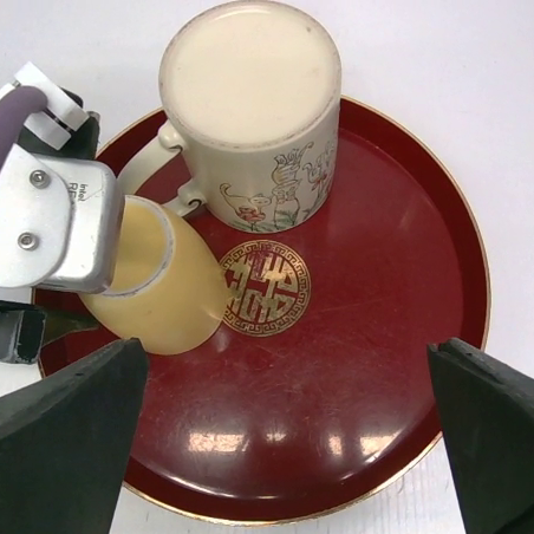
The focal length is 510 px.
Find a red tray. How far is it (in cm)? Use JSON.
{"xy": [287, 418], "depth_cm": 33.1}
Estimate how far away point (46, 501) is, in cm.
9.0
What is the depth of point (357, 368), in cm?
33.9
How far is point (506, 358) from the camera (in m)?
0.34
